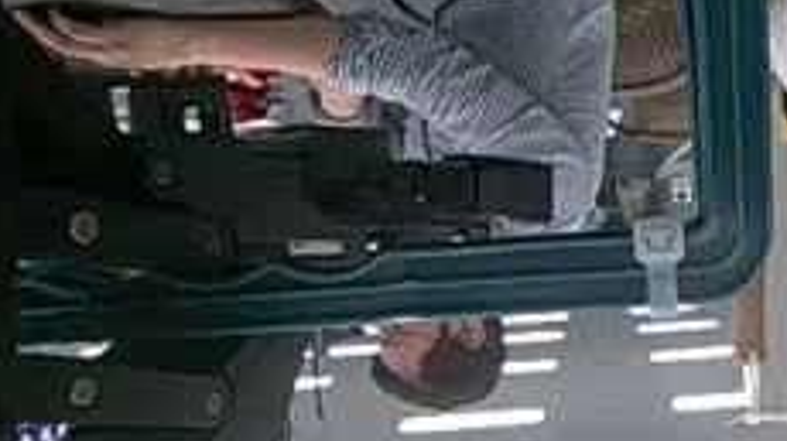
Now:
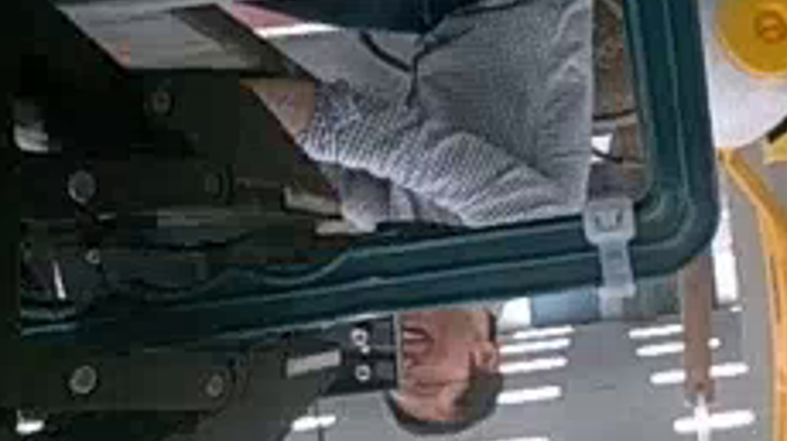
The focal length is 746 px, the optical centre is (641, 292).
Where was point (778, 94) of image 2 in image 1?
out of view
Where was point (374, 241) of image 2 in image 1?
moved
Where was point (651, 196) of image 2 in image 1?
moved
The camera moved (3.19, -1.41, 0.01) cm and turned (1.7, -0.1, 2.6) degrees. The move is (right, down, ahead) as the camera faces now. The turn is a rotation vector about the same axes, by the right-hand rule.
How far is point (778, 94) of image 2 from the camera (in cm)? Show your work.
In image 1: out of view, so can't triangulate
Depth by eye ≈ 20.2 cm
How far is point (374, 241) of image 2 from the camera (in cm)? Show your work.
In image 1: it moved, so can't triangulate
Depth by eye ≈ 12.5 cm
